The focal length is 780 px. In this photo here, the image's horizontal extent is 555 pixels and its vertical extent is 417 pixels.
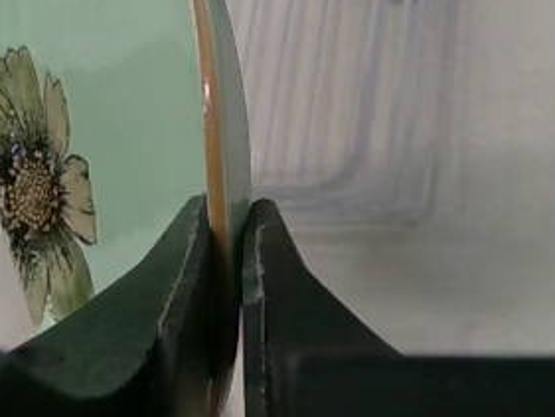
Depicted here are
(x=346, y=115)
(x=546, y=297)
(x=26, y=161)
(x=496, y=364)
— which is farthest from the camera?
(x=346, y=115)

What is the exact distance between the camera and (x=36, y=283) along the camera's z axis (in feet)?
0.86

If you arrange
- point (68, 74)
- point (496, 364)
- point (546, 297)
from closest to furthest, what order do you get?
point (496, 364) → point (68, 74) → point (546, 297)

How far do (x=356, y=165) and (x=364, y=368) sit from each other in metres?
0.43

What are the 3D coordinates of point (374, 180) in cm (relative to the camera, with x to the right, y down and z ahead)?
(5.7, -1.7, 45.7)

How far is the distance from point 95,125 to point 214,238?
10.3 centimetres

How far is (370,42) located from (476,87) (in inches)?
3.10

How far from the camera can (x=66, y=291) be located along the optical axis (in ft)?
0.82

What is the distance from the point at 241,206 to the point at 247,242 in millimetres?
13

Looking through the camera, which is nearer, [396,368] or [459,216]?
[396,368]

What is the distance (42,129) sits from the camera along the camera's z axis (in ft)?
0.81

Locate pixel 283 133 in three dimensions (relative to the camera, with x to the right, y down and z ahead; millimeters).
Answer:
(4, -50, 507)

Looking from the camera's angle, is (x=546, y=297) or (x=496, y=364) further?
(x=546, y=297)

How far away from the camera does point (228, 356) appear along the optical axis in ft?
0.41

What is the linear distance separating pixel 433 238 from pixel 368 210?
45 mm

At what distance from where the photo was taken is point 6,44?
0.25m

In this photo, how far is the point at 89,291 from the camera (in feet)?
0.79

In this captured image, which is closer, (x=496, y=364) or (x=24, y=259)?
(x=496, y=364)

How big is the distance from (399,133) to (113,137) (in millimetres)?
271

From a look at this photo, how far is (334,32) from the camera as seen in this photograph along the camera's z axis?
0.50 meters

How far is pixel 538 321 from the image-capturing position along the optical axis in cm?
38.3

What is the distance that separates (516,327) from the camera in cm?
38.8

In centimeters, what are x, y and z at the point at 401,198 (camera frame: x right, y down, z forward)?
(7.1, -0.6, 44.3)
